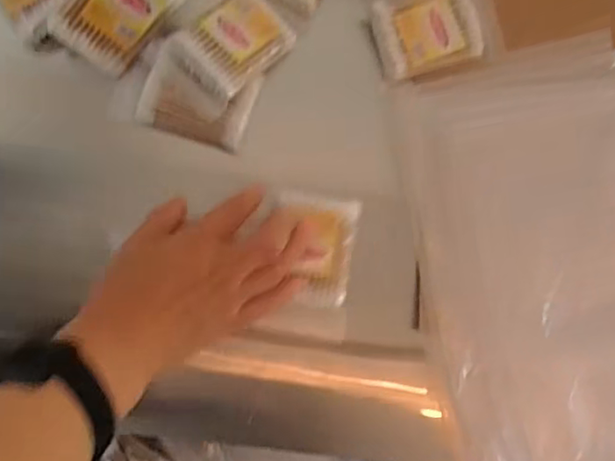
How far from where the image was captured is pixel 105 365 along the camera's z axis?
296 millimetres

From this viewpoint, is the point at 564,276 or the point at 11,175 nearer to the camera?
the point at 564,276

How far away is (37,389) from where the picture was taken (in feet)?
0.855

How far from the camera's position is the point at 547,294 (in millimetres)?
433

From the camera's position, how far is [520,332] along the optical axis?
432 millimetres

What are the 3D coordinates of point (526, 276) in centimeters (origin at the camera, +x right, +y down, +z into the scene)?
(15.4, 3.2, 43.0)

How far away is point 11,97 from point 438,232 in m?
0.470

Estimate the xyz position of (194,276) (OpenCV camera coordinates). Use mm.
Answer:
(-67, 27, 350)

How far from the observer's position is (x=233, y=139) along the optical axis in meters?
0.404

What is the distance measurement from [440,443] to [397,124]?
22.8 centimetres

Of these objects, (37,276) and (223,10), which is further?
(37,276)

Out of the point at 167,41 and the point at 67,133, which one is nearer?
the point at 167,41

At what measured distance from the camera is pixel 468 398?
0.420 m

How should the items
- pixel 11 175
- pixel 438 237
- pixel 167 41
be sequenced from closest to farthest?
pixel 167 41 < pixel 438 237 < pixel 11 175

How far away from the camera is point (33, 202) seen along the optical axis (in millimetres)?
642

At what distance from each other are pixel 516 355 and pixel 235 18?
0.307 meters

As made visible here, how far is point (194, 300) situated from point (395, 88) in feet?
0.710

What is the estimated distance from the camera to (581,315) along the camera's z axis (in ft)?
1.450

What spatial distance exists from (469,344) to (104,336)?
250mm

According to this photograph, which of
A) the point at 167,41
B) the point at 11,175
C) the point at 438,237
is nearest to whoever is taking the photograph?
the point at 167,41

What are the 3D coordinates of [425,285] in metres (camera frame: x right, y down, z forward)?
(0.083, 0.038, 0.427)

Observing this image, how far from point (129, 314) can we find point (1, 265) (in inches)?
14.79

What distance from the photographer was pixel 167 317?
335 millimetres
